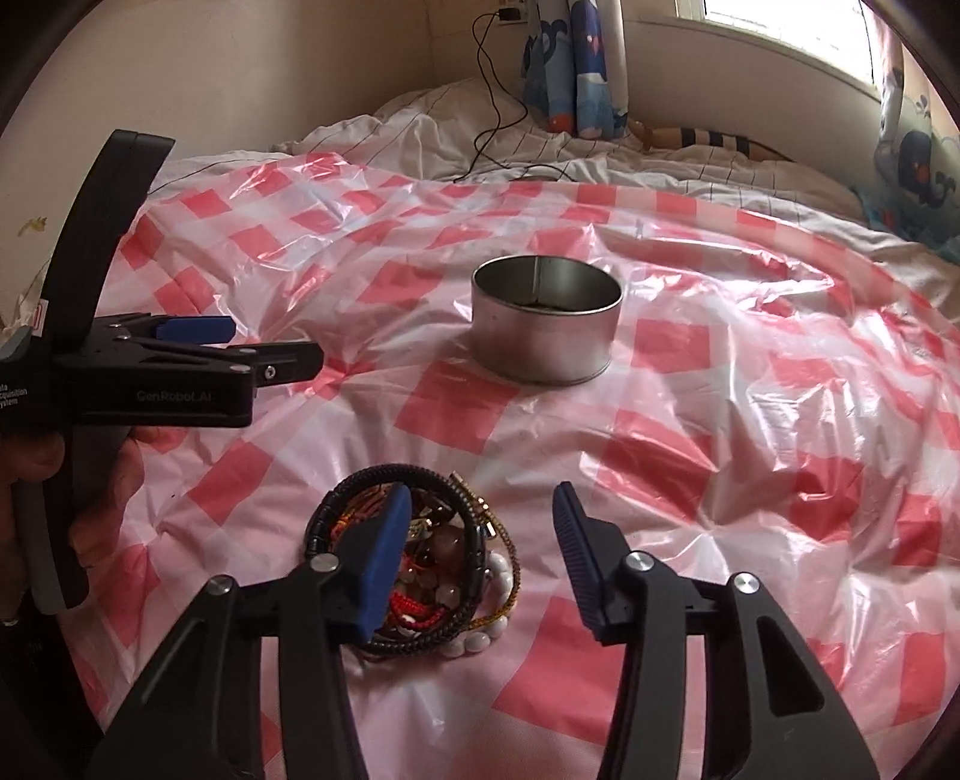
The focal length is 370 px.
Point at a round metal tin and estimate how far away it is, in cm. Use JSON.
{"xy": [546, 327], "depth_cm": 19.7}
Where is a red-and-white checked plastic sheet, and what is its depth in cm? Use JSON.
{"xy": [750, 420], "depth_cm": 16.5}
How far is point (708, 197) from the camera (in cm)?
46.7
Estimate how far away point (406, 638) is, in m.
0.109
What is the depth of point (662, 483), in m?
0.161
